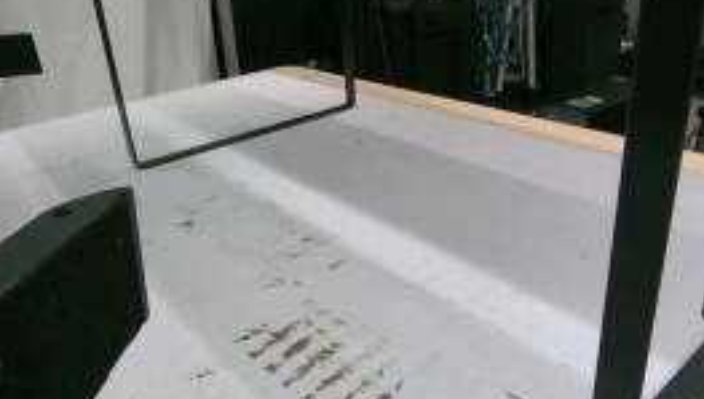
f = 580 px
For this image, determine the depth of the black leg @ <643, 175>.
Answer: 4.7 inches, roughly.
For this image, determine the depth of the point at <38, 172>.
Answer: 17.1 inches, roughly.
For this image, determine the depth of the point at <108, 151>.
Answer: 18.5 inches, roughly.
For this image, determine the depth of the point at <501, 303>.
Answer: 9.8 inches, roughly.
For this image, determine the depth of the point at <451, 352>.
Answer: 8.8 inches, roughly.
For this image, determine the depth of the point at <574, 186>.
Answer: 13.7 inches, roughly.
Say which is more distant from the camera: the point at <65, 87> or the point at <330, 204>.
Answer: The point at <65, 87> is more distant.
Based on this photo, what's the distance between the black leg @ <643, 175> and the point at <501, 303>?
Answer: My estimate is 5.4 inches.
